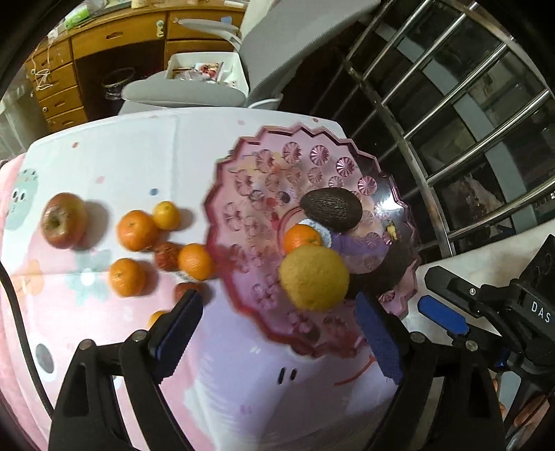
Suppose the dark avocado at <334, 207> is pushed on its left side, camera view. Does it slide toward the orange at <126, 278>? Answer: no
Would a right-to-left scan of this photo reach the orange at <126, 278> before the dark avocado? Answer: no
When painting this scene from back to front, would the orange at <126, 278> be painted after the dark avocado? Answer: yes
